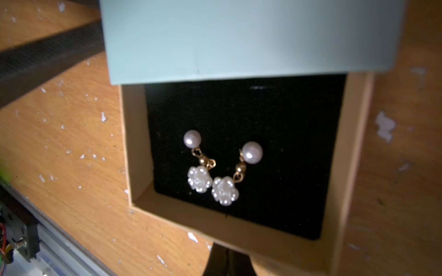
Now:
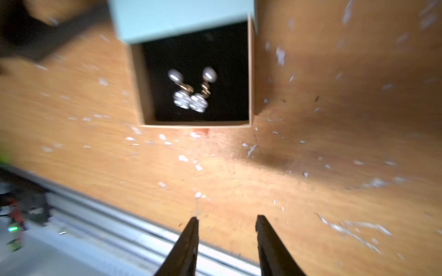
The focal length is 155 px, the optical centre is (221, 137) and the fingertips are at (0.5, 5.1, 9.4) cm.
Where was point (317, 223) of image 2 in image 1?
out of view
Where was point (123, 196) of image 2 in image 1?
[113, 257]
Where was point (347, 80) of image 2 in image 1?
out of view
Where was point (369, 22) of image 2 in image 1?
out of view
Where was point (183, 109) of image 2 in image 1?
[198, 190]
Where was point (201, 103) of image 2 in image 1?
[229, 193]
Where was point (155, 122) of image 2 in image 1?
[151, 194]
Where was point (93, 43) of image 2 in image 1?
[99, 71]
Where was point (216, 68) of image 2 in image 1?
[265, 142]
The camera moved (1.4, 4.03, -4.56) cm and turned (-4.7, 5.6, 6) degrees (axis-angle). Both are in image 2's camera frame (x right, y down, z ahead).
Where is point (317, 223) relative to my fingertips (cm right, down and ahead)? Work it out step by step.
In image 1: out of view, so can't triangulate
Depth ≈ 14.2 cm
Right of the camera ≈ 8.8 cm
Down from the camera ≈ 7.4 cm
From the fingertips = (right, down, depth) - fingertips = (8.8, 7.4, 14.2) - (0.5, 5.1, 9.4) = (8.3, 2.3, 4.8) cm
Between the fingers? no
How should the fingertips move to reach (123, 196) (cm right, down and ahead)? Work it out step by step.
In image 1: (113, 257)
Lens distortion: small
Corrected for the turn = (113, 257) rotated by (4.7, -5.6, -6) degrees = (110, 256)
Shift in y = 256 - 196 = 60 px
Pixels from centre = 256 - 137 = 119 px
Depth = (focal length * move down - pixels from centre * move ahead) / shift = (155 * 4.03 - 119 * (-4.56)) / 60 = (624.65 - (-542.64)) / 60 = 1167.29 / 60 = 19.5 cm
Right of the camera ≈ -12.4 cm
Down from the camera ≈ 7.0 cm
From the fingertips = (right, down, depth) - fingertips = (-12.4, 7.0, 19.5) - (0.5, 5.1, 9.4) = (-12.9, 1.9, 10.1) cm
Between the fingers? no
